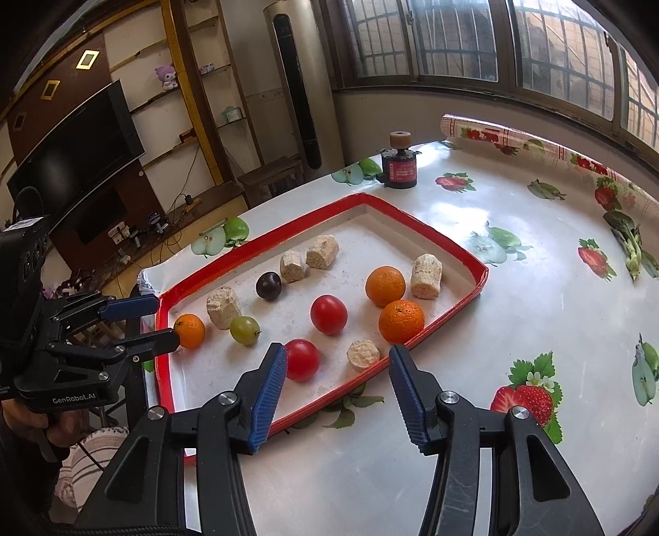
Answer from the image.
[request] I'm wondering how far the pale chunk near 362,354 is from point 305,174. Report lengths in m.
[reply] 2.057 meters
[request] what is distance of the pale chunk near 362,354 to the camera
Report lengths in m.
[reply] 0.176 meters
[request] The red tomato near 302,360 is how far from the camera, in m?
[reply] 0.172 meters
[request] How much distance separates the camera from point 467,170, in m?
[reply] 0.410 meters
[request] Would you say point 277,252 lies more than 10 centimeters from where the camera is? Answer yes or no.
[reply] Yes
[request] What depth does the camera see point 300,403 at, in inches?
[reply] 6.9 inches
